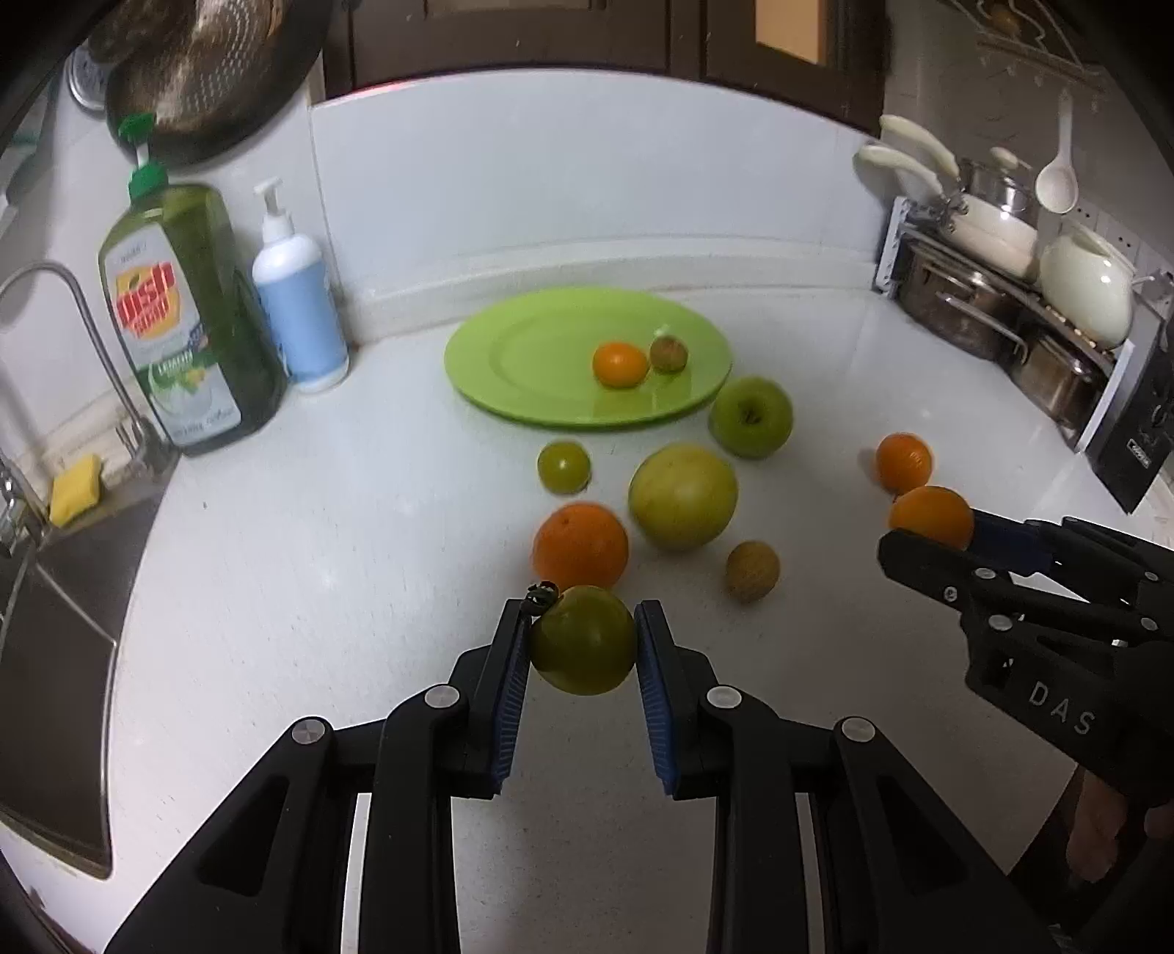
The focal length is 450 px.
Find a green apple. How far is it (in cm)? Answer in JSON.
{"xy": [753, 417], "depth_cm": 23.8}
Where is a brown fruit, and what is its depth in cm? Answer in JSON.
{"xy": [750, 571], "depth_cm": 18.4}
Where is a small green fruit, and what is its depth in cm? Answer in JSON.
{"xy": [584, 650], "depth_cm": 10.0}
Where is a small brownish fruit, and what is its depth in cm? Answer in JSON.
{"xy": [668, 354], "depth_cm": 30.3}
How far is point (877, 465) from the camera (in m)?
0.243
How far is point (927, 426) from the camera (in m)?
0.297
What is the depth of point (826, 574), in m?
0.204
